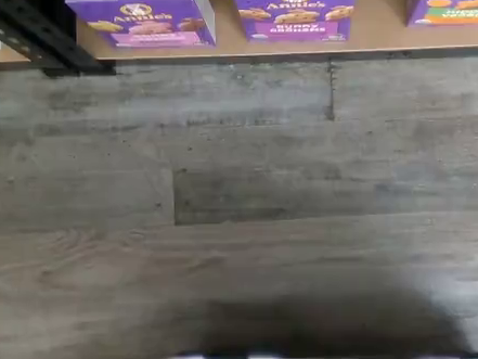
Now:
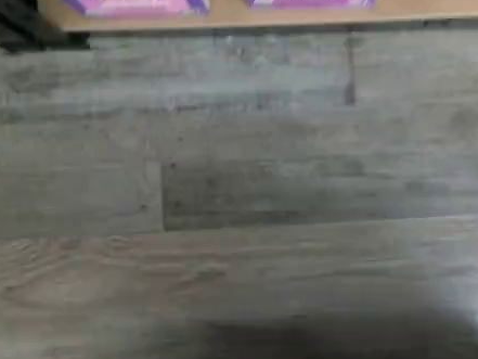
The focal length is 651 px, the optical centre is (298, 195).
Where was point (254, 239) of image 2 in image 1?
[250, 231]
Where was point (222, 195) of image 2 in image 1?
[224, 195]
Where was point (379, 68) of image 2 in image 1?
[354, 91]
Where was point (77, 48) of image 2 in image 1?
[106, 73]
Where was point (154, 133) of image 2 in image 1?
[168, 144]
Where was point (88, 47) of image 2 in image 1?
[114, 72]
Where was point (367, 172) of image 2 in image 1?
[344, 176]
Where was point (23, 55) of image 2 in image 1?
[61, 79]
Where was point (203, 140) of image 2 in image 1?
[208, 149]
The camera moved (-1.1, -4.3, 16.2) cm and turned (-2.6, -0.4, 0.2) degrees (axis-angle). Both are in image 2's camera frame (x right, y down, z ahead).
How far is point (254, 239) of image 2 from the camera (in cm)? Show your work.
In image 1: (250, 231)
Lens distortion: small
With the camera's turn undone = (250, 231) rotated by (2.6, 0.4, -0.2) degrees = (255, 202)
Shift in y = 202 - 239 = -37 px
Pixels from centre = 202 - 195 = 7 px
Depth = (focal length * move down - pixels from centre * move ahead) / shift = (651 * (-4.3) - 7 * 16.2) / (-37) = (-2799.3 - 113.4) / (-37) = -2912.7 / (-37) = 78.7 cm
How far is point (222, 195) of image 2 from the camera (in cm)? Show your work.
In image 1: (224, 195)
Lens distortion: small
With the camera's turn undone = (224, 195) rotated by (2.6, 0.4, -0.2) degrees = (228, 166)
Shift in y = 166 - 195 = -29 px
Pixels from centre = 166 - 195 = -29 px
Depth = (focal length * move down - pixels from centre * move ahead) / shift = (651 * (-4.3) - (-29) * 16.2) / (-29) = (-2799.3 - (-469.8)) / (-29) = -2329.5 / (-29) = 80.3 cm
